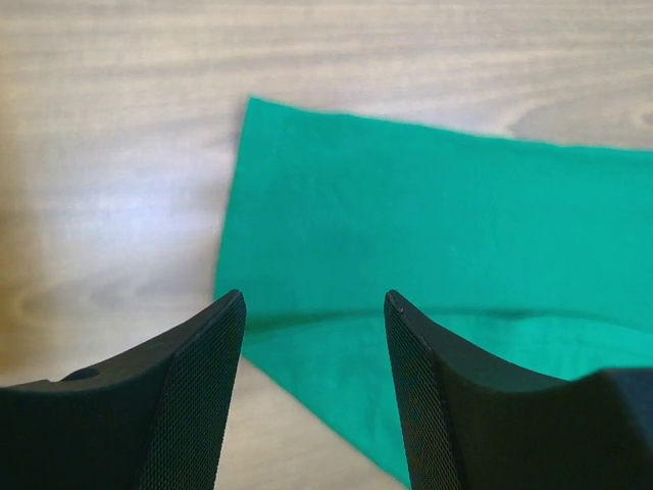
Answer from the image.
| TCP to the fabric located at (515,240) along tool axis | 9.0 centimeters |
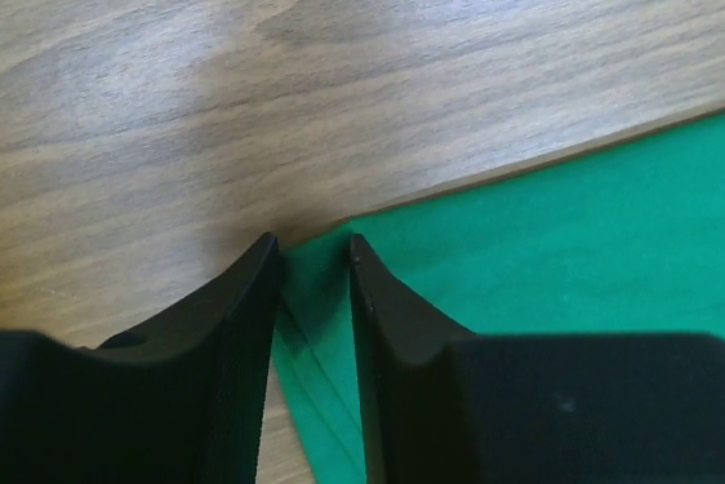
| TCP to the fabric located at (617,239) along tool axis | 0.7 centimeters |
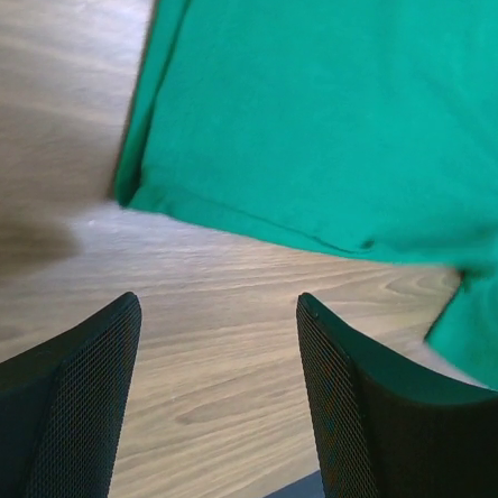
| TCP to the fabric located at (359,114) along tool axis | 11.4 centimeters |
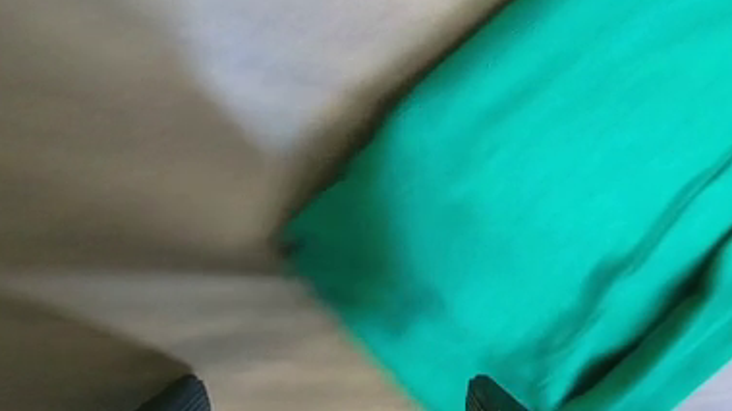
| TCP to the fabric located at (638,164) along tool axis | 6.5 centimeters |
